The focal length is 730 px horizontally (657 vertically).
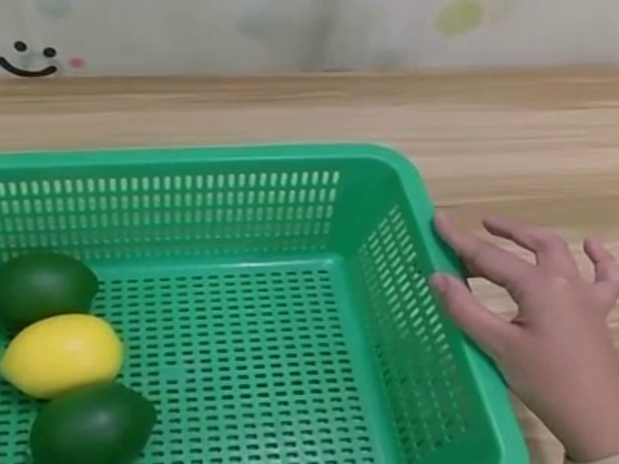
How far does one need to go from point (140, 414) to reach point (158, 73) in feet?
1.291

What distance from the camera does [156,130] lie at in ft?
2.161

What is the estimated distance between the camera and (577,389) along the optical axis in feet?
1.314

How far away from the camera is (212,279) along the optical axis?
1.790 feet

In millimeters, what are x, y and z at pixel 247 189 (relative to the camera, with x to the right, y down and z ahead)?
(-48, -36, 551)

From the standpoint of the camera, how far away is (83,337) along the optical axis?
1.474 feet

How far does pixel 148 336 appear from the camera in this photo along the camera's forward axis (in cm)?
50.7

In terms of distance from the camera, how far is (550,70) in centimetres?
79.4

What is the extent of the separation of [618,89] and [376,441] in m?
0.513

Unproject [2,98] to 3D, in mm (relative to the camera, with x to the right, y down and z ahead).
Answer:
(-289, -139, 657)

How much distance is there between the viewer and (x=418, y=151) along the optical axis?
0.697 metres

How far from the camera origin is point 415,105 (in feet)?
2.409

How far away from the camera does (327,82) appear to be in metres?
0.739

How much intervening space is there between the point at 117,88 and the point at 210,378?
34.4 centimetres

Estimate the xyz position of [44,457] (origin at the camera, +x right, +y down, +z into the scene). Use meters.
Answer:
(-0.152, 0.143, 0.416)
